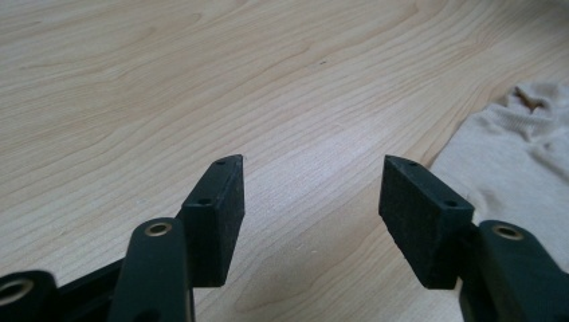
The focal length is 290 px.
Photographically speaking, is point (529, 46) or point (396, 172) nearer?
point (396, 172)

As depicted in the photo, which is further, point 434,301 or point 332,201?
point 332,201

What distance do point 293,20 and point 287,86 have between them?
0.087 m

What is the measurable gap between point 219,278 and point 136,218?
9.5 centimetres

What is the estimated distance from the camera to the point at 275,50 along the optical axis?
233 mm

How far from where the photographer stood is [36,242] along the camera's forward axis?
14.1 cm

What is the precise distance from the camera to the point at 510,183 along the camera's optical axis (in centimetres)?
17.0

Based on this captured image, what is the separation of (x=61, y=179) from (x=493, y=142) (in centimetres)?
25.9

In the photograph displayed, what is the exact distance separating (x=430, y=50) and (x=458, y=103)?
0.205ft

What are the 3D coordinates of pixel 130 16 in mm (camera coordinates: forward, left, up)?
(252, 134, 126)

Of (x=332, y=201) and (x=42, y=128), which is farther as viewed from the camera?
(x=42, y=128)

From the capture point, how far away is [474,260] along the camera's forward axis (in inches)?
2.58

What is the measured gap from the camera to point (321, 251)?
14.4cm

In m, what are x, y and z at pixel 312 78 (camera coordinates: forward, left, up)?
(0.216, -0.020, 0.061)

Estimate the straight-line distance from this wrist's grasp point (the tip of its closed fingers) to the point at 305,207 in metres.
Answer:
0.047

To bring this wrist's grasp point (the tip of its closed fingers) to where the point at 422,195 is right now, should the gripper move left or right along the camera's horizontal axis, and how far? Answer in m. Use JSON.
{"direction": "right", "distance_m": 0.027}

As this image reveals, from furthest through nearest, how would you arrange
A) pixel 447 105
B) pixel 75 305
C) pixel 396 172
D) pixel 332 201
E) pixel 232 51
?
pixel 232 51
pixel 447 105
pixel 332 201
pixel 396 172
pixel 75 305

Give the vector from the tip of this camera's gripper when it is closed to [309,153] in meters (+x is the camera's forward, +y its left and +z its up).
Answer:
(0.063, -0.005, 0.012)

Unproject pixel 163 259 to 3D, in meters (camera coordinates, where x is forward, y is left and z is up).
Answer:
(0.058, 0.024, -0.020)

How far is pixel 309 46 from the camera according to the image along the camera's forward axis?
23.8 centimetres

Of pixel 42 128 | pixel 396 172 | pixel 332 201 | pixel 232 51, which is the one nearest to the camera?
pixel 396 172

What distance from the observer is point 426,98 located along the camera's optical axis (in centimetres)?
20.8

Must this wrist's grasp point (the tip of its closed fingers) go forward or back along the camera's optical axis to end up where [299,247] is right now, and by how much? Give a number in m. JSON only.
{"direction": "forward", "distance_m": 0.031}

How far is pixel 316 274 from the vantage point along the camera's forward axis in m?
0.137

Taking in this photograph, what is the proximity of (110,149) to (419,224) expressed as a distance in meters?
0.171

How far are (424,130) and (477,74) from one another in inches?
3.25

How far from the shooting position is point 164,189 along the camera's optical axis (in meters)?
0.159
